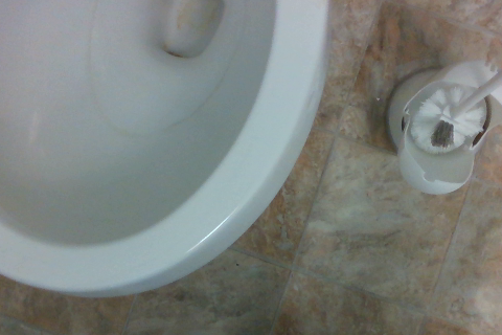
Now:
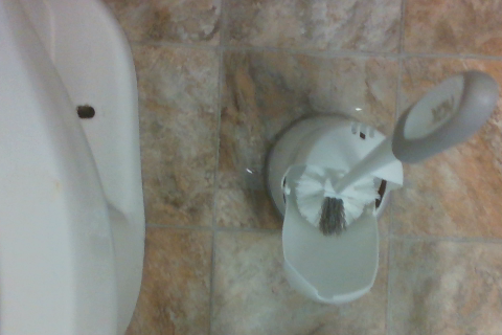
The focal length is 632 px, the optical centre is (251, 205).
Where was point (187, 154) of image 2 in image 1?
[331, 73]
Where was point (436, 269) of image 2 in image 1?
[501, 212]
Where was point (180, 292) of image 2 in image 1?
[297, 175]
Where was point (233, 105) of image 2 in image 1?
[378, 44]
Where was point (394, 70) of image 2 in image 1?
out of view
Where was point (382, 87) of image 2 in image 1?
[498, 61]
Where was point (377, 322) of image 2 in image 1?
[442, 241]
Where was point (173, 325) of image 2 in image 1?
[284, 198]
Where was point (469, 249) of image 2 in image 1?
out of view
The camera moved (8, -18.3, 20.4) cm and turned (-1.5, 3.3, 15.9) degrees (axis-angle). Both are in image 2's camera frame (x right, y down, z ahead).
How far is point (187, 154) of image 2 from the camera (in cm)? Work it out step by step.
Match in image 1: (331, 73)
Lens distortion: small
Without the rotation = (331, 73) rotated by (1.5, -3.3, -15.9) degrees = (254, 44)
Shift in y = 44 − 154 = -110 px
Pixels from centre = 44 − 205 = -161 px
Depth = (focal length × move down − pixels from centre × move ahead) / shift = (632 × (-18.3) − (-161) × 20.4) / (-110) = (-11565.6 − (-3284.4)) / (-110) = -8281.2 / (-110) = 75.3 cm
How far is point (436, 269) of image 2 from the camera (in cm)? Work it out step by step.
Match in image 1: (501, 212)
Lens distortion: small
Without the rotation = (501, 212) rotated by (1.5, -3.3, -15.9) degrees = (451, 133)
Shift in y = 133 − 269 = -136 px
Pixels from centre = 133 − 205 = -72 px
Depth = (focal length × move down − pixels from centre × move ahead) / shift = (632 × (-18.3) − (-72) × 20.4) / (-136) = (-11565.6 − (-1468.8)) / (-136) = -10096.8 / (-136) = 74.2 cm
